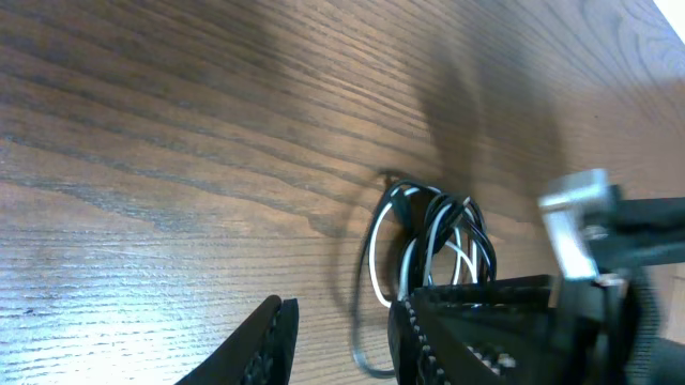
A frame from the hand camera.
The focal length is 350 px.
(1) How far away from the viewer does point x=85, y=267 sit? Answer in millimeters. A rough figure will do. Spell it out.
Solution: One hundred forty-three millimetres
(2) Depth of point x=608, y=243 from the viewer? Answer in millimeters. A rough figure will do. Spell it out.
Solution: One hundred thirty-nine millimetres
(3) From point x=155, y=82, how far is point x=153, y=217? Answer in millimeters. A rough figure will do. Spell it out.
Solution: Sixty millimetres
